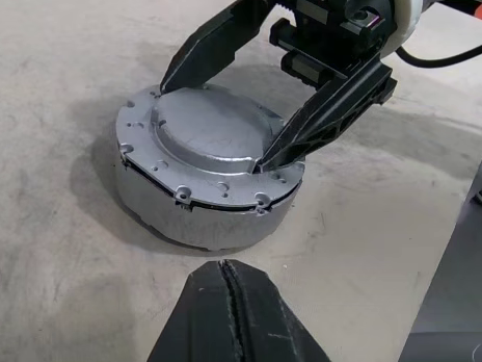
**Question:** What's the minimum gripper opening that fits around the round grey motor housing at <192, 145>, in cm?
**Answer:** approximately 8.6 cm

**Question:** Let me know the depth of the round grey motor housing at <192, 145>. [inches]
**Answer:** approximately 7.2 in

